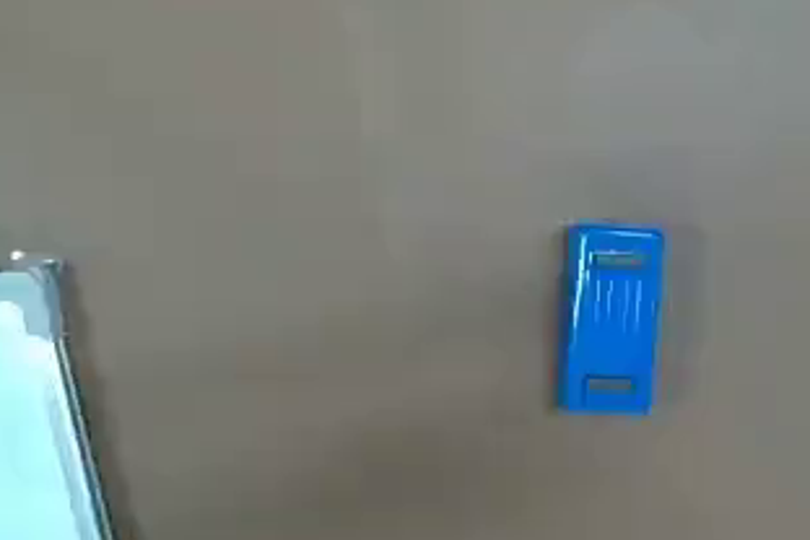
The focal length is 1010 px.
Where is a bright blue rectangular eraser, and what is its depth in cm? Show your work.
Location: (616, 260)
Edge pixels: (607, 410), (617, 224)
Span in pixels = √((617 - 607)² + (410 - 224)²) = 186 px
Actual span ≈ 10.7 cm
Depth = focal length × actual span / span in pixels = 1010 × 10.7 / 186 = 58.1 cm
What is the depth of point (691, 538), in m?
0.62
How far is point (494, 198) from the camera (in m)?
0.60
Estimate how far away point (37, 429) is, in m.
0.61
